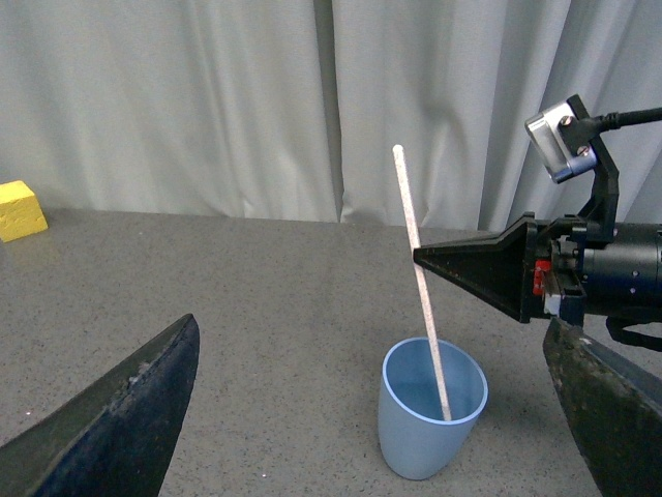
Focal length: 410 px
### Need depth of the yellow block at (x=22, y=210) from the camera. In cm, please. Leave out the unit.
60.9

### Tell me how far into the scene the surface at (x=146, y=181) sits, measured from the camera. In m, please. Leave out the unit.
0.667

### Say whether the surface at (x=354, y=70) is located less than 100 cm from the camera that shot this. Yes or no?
yes

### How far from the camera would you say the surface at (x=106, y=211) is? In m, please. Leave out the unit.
0.707

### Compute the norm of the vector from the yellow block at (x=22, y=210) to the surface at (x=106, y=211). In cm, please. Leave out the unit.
12.2

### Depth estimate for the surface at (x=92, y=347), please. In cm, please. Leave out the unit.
44.3

